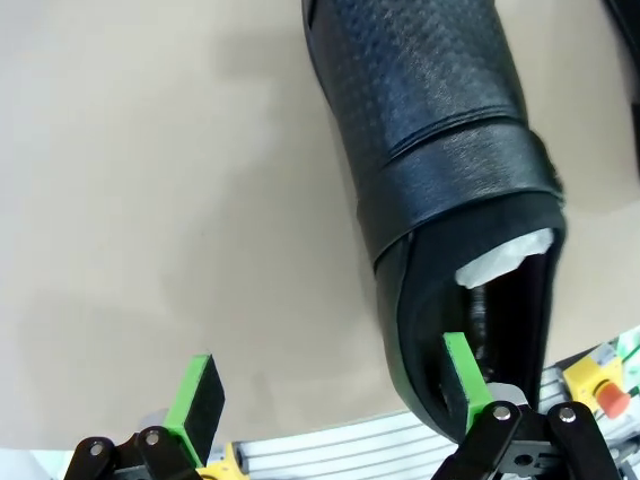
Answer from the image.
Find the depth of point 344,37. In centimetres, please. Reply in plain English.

In camera coordinates, point 344,37 has a depth of 13.3 centimetres.

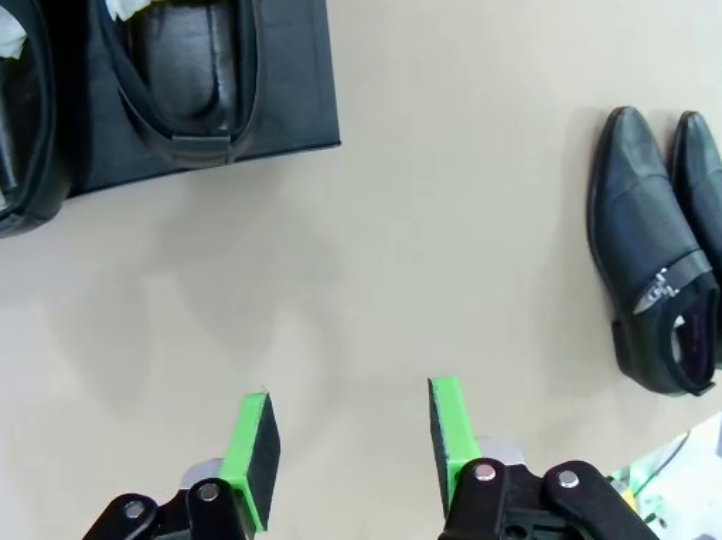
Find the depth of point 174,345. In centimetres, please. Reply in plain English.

In camera coordinates, point 174,345 has a depth of 35.9 centimetres.

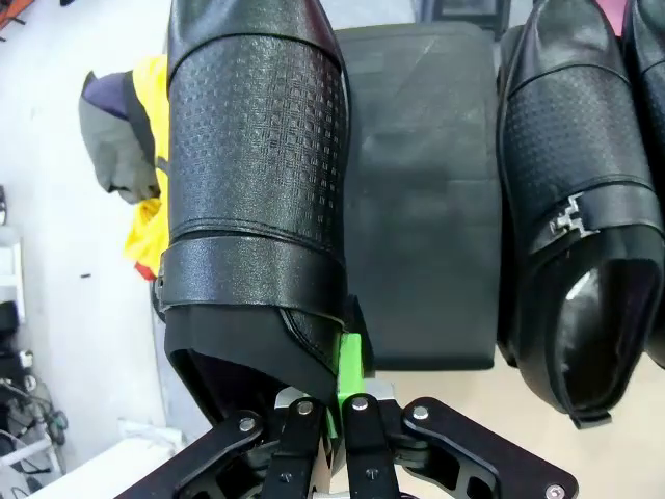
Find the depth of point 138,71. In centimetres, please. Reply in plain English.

In camera coordinates, point 138,71 has a depth of 56.1 centimetres.

